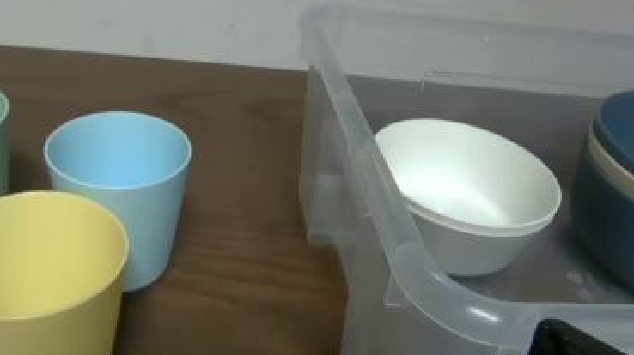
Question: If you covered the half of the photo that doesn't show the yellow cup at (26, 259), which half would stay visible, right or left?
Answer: Left

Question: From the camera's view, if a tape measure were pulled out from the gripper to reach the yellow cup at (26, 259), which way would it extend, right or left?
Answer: Left

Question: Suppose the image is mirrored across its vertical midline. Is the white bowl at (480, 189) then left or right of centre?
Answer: Left

